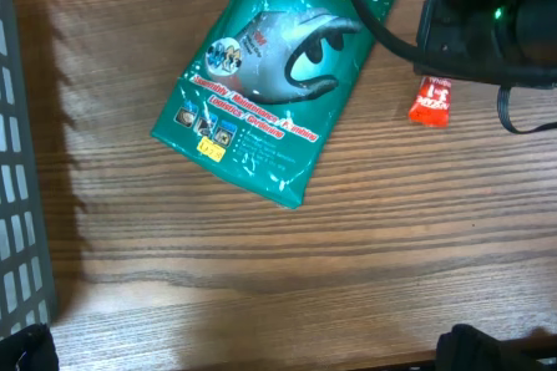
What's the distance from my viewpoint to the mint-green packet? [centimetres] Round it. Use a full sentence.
In camera coordinates, the mint-green packet has a depth of 33 cm.
